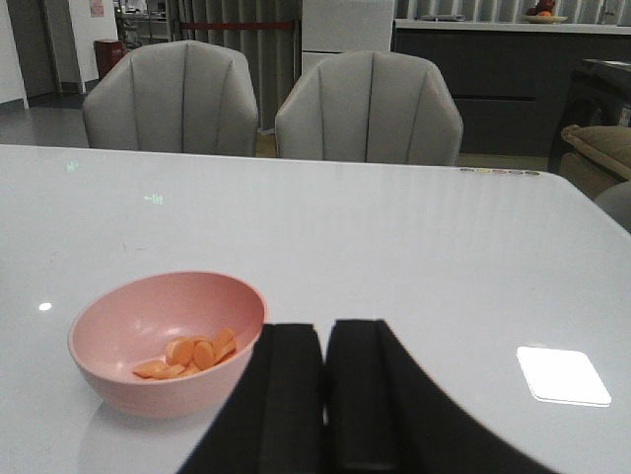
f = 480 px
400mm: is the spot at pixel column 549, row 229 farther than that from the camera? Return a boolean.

True

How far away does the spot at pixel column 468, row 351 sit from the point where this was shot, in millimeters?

I'd estimate 414mm.

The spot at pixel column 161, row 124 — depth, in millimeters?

1397mm from the camera.

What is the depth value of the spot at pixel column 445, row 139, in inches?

The depth is 47.3in.

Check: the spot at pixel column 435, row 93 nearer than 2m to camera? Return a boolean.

True

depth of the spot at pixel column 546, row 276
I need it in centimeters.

I'd estimate 53.6cm.

